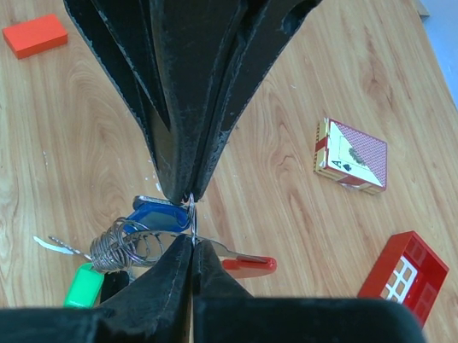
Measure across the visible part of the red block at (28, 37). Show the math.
Real size ≈ 5.1 cm
Endpoints: (8, 45), (62, 26)
Apparent size = √((62 − 8)² + (45 − 26)²) = 57 px
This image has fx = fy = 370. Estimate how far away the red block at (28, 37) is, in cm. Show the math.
Depth = focal length × real size ÷ apparent size = 370 × 5.1 ÷ 57 = 33.1 cm
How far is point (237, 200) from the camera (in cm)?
37.9
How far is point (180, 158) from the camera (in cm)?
11.2
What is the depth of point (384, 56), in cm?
52.6
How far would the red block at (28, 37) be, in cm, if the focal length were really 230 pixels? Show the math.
Depth = focal length × real size ÷ apparent size = 230 × 5.1 ÷ 57 = 20.6 cm
